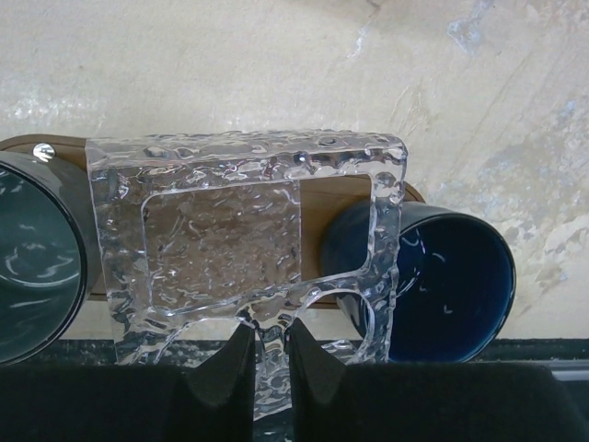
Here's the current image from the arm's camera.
Q: Give me the direct distance from pixel (x=237, y=33) to pixel (x=344, y=152). (Unit: cm)
A: approx. 18 cm
Q: Along the viewing direction, how far away is pixel (x=344, y=152), in cm?
A: approx. 13 cm
Q: From the camera, how far is pixel (x=237, y=33), in cm?
A: approx. 26 cm
Q: how about pixel (x=154, y=321), is it farther than 21 cm from the camera
Write 1 for yes and 0 for no.
A: 0
Q: Tell me the distance from the camera to pixel (x=15, y=247). (Unit: cm)
A: approx. 22 cm
Q: What distance is pixel (x=586, y=141) from the camera at, in cm?
A: approx. 35 cm
Q: distance from pixel (x=202, y=37) to pixel (x=456, y=90), in cm?
A: approx. 19 cm
